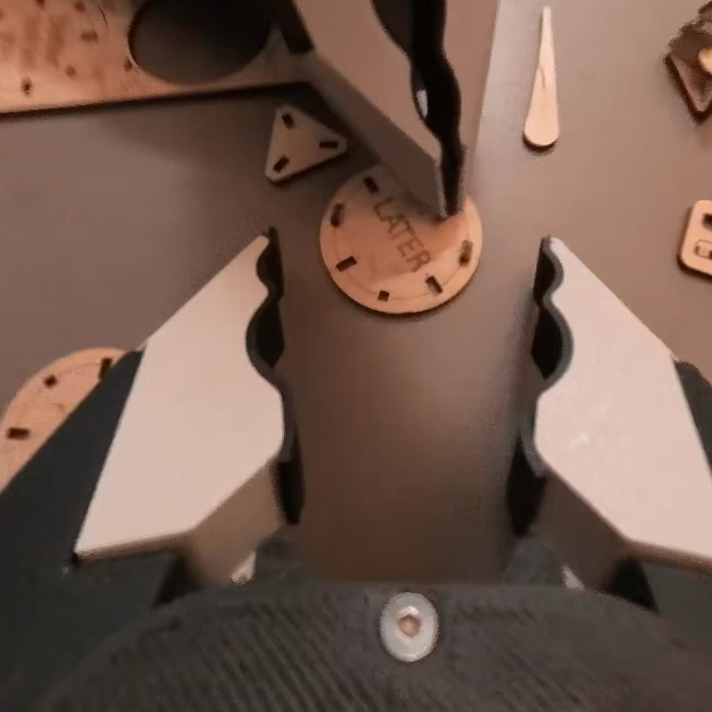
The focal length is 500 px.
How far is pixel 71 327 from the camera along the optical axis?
0.550ft

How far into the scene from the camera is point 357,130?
0.433ft

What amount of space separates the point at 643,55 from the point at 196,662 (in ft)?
0.693

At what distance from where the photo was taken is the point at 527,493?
7.7 cm

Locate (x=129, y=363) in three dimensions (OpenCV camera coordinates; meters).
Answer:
(-0.038, 0.000, 0.093)

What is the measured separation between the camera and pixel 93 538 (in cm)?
6.9

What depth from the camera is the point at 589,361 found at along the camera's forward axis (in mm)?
85

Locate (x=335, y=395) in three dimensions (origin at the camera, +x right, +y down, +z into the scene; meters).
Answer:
(-0.005, 0.010, 0.155)

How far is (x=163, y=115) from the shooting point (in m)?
0.176

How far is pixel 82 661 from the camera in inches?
2.32

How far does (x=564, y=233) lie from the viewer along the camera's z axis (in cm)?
15.3

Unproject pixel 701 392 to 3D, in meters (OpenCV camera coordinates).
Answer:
(0.057, 0.006, 0.078)

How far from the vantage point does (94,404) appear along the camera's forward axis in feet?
0.284
